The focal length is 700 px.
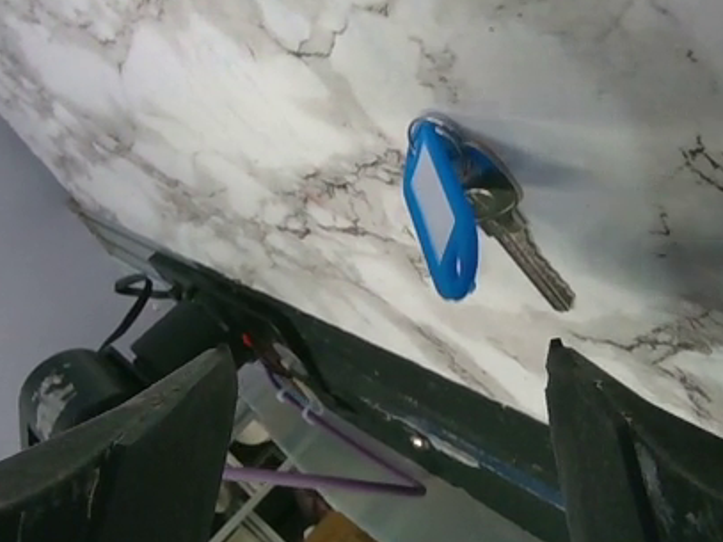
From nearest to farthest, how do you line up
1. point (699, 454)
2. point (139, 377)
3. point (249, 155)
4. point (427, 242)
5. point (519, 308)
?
point (699, 454) < point (427, 242) < point (519, 308) < point (249, 155) < point (139, 377)

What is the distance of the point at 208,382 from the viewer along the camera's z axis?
0.129 meters

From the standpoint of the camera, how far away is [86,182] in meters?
0.553

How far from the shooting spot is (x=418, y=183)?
0.533 feet

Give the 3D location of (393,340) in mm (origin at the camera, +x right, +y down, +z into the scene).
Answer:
(14, 29, 297)

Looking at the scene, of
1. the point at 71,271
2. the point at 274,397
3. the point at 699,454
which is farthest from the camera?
the point at 71,271

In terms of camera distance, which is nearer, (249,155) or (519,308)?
(519,308)

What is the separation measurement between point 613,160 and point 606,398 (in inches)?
1.87

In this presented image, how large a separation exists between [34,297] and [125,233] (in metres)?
0.175

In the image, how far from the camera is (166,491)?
0.351 ft

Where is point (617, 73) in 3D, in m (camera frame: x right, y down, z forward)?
(0.043, -0.033, 0.114)

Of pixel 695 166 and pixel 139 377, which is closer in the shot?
pixel 695 166

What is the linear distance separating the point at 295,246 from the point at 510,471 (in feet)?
0.453

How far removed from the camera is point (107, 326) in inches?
29.86

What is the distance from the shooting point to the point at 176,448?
11.2 cm

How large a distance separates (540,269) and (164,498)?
10.5 cm

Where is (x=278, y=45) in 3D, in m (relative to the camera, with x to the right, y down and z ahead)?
(-0.022, -0.061, 0.190)

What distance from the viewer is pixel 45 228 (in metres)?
0.698

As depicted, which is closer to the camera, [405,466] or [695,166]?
[695,166]

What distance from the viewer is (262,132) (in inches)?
9.43

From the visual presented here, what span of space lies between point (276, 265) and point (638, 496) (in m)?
0.270

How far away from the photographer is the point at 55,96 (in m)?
0.418

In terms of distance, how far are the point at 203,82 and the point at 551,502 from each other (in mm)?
220
